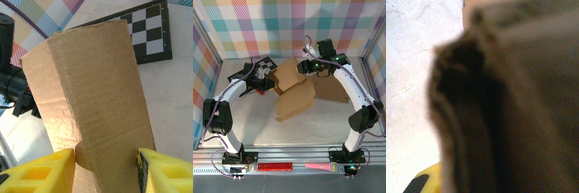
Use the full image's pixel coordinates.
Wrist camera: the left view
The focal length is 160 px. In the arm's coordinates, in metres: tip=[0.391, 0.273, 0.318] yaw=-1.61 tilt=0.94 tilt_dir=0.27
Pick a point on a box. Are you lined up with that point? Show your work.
Box: at (104, 88)
Going straight down, the gripper lands at: (105, 156)
Error right in the picture: about 0.009 m
Error up in the picture: about 0.033 m
Picture right, in the arm's axes = (cos(yaw), sin(yaw)) = (cos(-1.61), sin(-1.61)) = (-0.039, -0.999)
Picture up, in the arm's axes = (-sin(yaw), cos(yaw)) = (0.999, -0.039)
Move = error right * picture right + error up * picture up = 0.009 * (-0.039, -0.999) + 0.033 * (0.999, -0.039) = (0.033, -0.010) m
Target = tip + move = (0.391, 0.273) + (0.033, -0.010) = (0.424, 0.263) m
Length of the move = sqrt(0.033^2 + (-0.010)^2) = 0.034 m
Lined up (within 0.02 m)? 0.034 >= 0.02, so no
